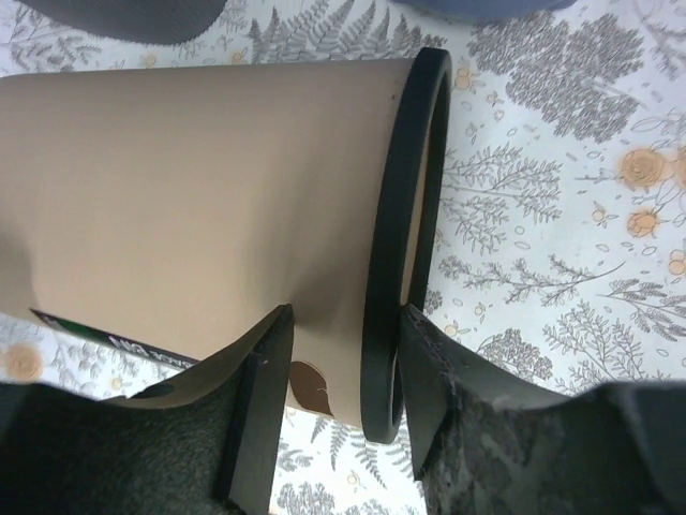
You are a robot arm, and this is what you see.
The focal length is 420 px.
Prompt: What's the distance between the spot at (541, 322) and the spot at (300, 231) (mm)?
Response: Estimated: 235 mm.

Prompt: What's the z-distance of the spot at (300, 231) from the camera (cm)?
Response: I'd estimate 14.7 cm.

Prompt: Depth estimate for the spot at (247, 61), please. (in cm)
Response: The depth is 34.3 cm.

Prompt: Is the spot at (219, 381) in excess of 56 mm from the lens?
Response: yes

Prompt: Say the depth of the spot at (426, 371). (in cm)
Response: 10.3 cm, roughly.

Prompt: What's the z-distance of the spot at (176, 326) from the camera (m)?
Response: Somewhere near 0.176 m.

